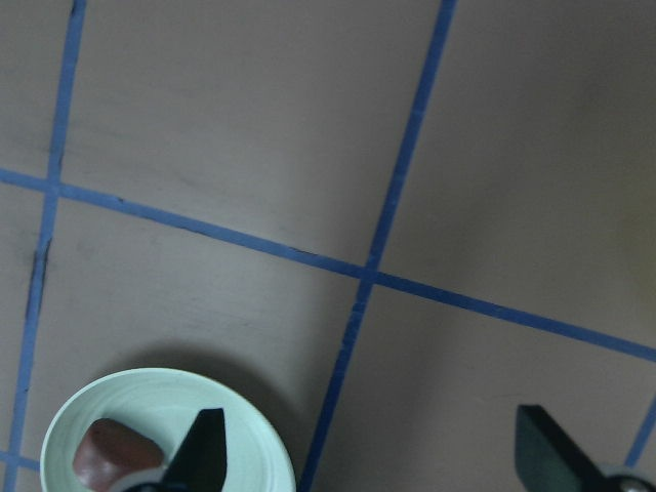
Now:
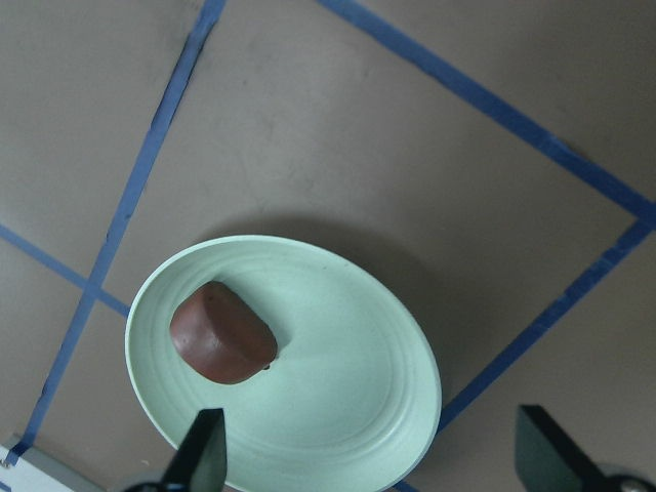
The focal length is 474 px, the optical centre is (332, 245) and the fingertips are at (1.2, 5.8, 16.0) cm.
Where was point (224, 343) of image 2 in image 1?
[116, 464]
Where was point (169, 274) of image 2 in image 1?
[64, 423]
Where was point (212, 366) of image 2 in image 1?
[111, 486]
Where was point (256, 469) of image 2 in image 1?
out of view
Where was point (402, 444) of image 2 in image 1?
out of view
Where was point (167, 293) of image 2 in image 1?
[69, 440]
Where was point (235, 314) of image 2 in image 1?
[120, 439]
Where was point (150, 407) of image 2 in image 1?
out of view
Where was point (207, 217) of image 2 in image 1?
[83, 372]
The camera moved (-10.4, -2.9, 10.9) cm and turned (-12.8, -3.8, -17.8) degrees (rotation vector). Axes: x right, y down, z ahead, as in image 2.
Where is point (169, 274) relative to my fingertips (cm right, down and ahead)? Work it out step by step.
Same point in image 1: (64, 423)
Lens distortion: small
With the camera's turn undone = (64, 423) rotated by (12.8, 3.8, 17.8) degrees = (90, 230)
Disparity in x = 90 - 169 = -79 px
Pixels from centre = 90 - 332 = -242 px
Depth = (focal length * move right - pixels from centre * move ahead) / disparity = (474 * (-10.4) - (-242) * 10.9) / (-79) = (-4929.6 - (-2637.8)) / (-79) = -2291.8 / (-79) = 29.0 cm
Right of the camera = (x - centre x) * depth / focal length = (169 - 332) * 29.0 / 474 = -10.0 cm
Down from the camera = (y - centre y) * depth / focal length = (274 - 245) * 29.0 / 474 = 1.8 cm
From the fingertips = (right, down, depth) - fingertips = (-10.0, 1.8, 29.0) - (1.2, 5.8, 16.0) = (-11.2, -4.0, 13.0) cm
Between the fingers? no
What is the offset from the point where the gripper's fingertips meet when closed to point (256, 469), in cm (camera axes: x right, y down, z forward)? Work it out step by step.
Same point in image 1: out of view, so can't triangulate
Depth ≈ 33.1 cm
Right of the camera = (x - centre x) * depth / focal length = (256 - 332) * 33.1 / 474 = -5.3 cm
Down from the camera = (y - centre y) * depth / focal length = (469 - 245) * 33.1 / 474 = 15.6 cm
From the fingertips = (right, down, depth) - fingertips = (-5.3, 15.6, 33.1) - (1.2, 5.8, 16.0) = (-6.5, 9.8, 17.1) cm
Between the fingers? no
